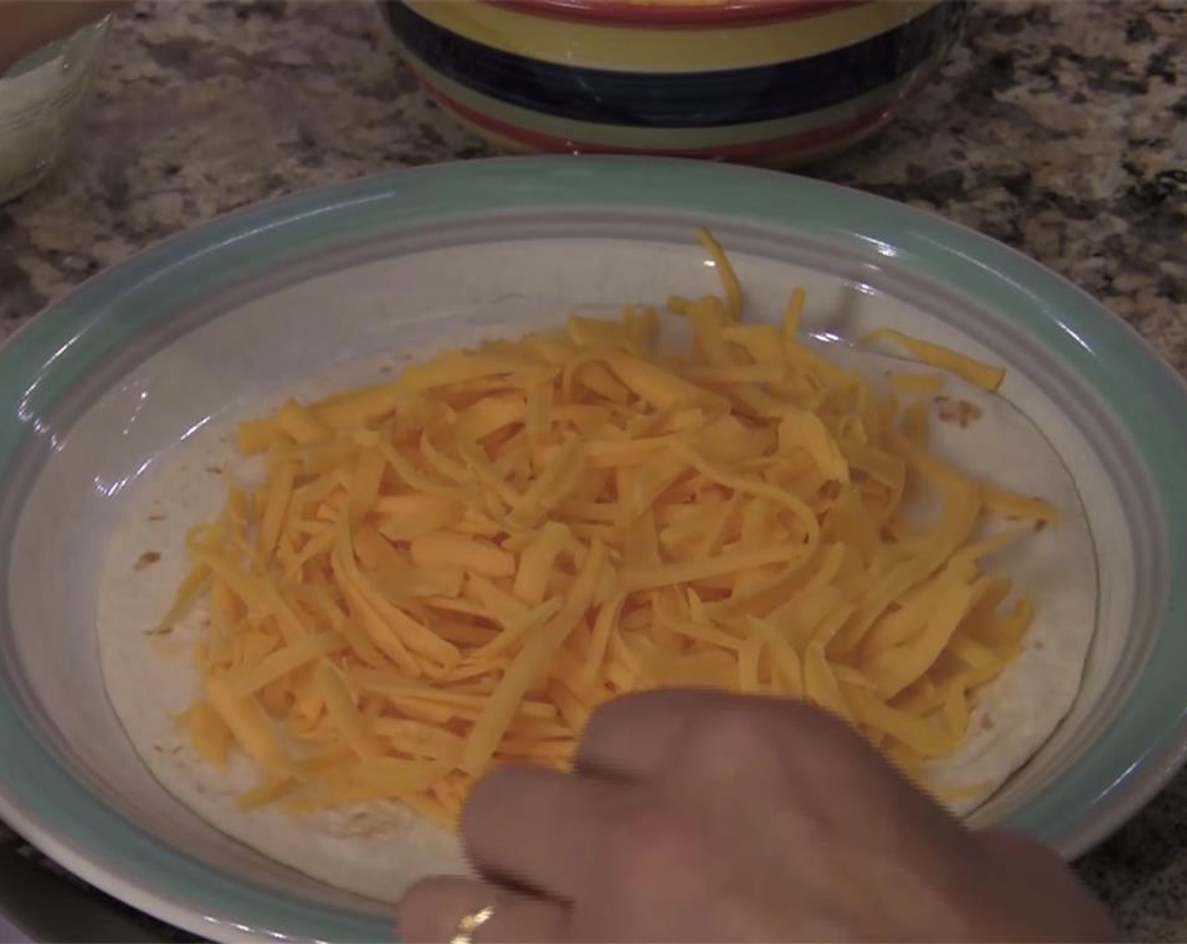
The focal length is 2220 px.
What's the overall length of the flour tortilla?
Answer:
around 0.195 m
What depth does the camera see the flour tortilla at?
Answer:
Roughly 0.406 m from the viewpoint.
